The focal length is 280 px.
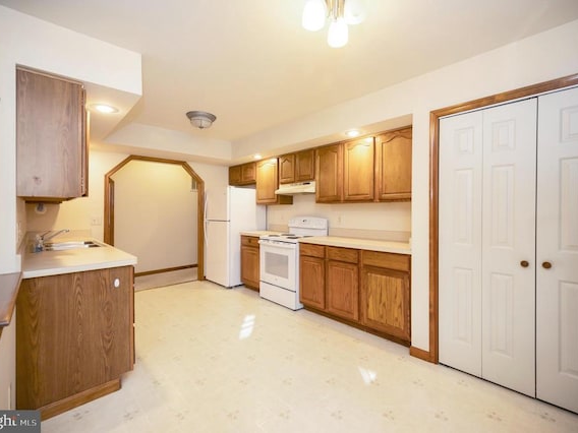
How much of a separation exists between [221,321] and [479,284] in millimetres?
2522

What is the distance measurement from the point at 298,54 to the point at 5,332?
234 centimetres

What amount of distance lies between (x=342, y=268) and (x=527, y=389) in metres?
1.70

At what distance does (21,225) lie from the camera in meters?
2.20

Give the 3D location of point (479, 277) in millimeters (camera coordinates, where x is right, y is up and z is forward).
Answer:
(1424, -459, 2070)

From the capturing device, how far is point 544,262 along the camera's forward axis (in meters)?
1.79

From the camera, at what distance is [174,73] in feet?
7.96

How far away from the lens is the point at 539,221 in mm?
1804

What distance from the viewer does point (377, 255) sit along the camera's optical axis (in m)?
2.75

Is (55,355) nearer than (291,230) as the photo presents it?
Yes

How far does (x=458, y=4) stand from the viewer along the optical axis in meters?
1.57

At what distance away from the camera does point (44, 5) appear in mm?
1650

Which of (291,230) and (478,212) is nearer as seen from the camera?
(478,212)

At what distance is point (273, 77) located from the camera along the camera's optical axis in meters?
2.47

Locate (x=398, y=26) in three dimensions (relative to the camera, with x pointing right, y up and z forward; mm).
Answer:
(692, 1198, 1768)

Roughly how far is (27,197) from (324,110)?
269cm

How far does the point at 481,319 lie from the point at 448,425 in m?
0.81

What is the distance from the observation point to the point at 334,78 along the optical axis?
2.47 m

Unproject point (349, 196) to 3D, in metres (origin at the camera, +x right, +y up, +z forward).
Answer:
(0.71, 0.23, 3.29)

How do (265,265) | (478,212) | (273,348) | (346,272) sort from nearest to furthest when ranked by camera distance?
(478,212) → (273,348) → (346,272) → (265,265)

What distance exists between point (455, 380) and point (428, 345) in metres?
0.31

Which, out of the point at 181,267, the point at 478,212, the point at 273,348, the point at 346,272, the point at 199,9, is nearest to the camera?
the point at 199,9

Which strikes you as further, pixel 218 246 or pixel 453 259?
pixel 218 246
